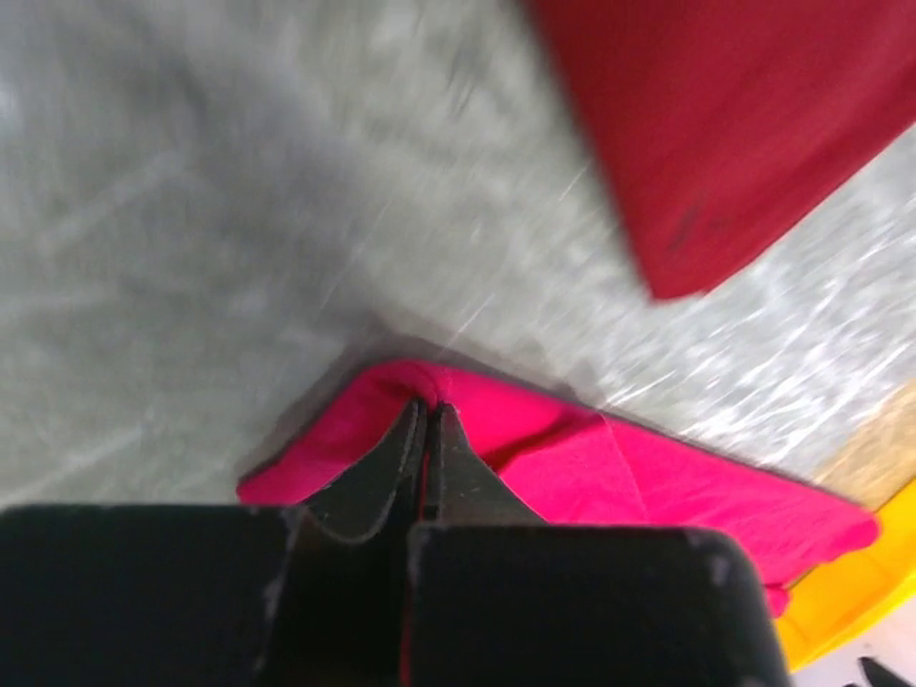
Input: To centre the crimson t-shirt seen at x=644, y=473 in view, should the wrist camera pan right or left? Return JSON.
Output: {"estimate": "right"}
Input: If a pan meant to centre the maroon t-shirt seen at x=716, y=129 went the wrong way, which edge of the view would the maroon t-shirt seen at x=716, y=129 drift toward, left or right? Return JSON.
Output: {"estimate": "right"}
